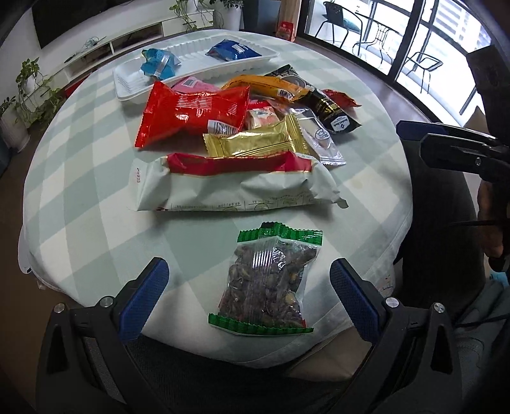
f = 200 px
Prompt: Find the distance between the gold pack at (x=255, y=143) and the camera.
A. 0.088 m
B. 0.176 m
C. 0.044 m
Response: B

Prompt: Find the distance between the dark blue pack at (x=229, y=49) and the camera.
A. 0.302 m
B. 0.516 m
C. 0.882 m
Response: A

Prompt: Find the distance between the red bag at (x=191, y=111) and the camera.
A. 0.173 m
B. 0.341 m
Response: A

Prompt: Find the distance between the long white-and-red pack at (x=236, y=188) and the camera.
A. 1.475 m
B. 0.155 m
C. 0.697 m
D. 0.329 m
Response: B

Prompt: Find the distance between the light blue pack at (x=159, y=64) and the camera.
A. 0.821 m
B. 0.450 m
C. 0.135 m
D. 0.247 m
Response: D

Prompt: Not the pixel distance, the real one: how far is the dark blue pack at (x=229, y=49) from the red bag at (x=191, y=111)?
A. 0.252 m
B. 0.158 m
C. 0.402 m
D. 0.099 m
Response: A

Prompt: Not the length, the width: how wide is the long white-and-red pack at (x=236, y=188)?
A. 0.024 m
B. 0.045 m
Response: B

